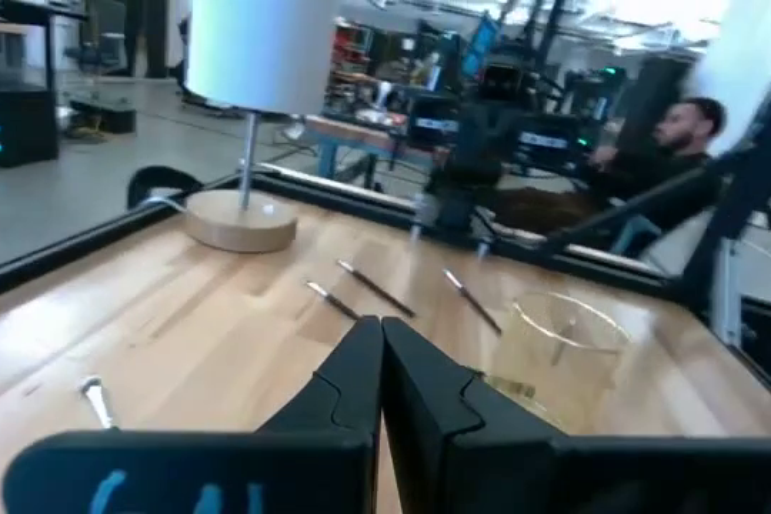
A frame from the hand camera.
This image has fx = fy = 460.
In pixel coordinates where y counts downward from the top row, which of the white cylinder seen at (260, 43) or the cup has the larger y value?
the cup
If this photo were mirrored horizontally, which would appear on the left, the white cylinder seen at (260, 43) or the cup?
the cup
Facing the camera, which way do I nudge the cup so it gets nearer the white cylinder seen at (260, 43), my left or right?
right
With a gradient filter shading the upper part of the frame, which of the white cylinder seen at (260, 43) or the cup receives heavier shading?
the white cylinder
